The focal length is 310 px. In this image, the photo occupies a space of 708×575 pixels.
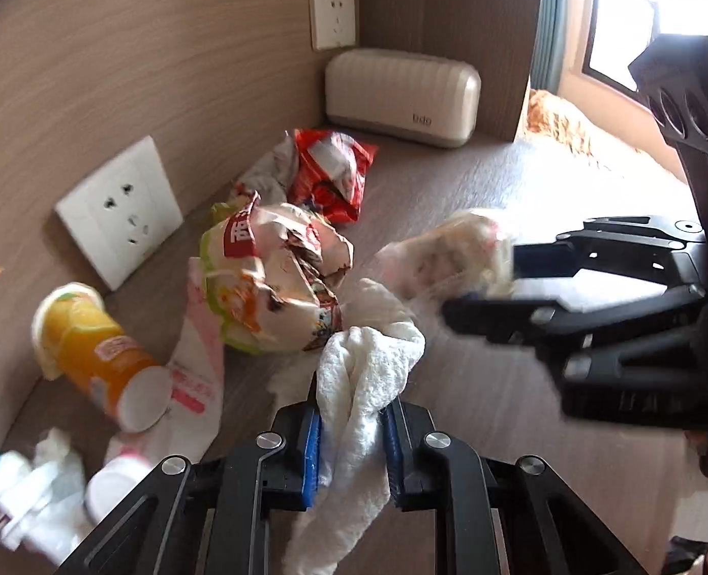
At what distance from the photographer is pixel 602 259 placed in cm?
11.5

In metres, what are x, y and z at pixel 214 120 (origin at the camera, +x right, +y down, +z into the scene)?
(-0.117, -0.144, 0.219)

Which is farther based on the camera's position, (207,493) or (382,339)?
(382,339)

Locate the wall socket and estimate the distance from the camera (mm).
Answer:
(119,212), 168 mm

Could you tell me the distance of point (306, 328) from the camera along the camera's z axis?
118 millimetres

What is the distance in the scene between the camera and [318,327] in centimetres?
12.0

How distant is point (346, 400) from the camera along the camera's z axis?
98 mm

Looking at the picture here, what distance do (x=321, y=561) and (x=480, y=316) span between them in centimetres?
11.0

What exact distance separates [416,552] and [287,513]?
5.8 cm

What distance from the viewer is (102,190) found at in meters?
0.15

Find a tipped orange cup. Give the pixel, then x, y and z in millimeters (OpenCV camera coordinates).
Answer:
(98, 353), at (-118, 28, 106)

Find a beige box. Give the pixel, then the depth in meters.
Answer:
(401, 97), 0.283 meters

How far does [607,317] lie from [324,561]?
122mm

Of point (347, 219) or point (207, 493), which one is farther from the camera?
point (347, 219)

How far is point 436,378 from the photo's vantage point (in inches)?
5.83

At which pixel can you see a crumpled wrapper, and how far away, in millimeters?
[272, 278], 119 millimeters

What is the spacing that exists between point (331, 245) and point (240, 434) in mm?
100

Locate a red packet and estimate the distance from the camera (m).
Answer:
[333,170], 0.179 m

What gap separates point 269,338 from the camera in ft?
0.39

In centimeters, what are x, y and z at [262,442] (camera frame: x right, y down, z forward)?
(-2.5, 4.1, 7.4)

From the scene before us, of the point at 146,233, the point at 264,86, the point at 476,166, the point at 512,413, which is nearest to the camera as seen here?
the point at 512,413

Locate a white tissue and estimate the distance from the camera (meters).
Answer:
(363,374), 0.099 meters

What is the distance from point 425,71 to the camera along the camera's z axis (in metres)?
0.26
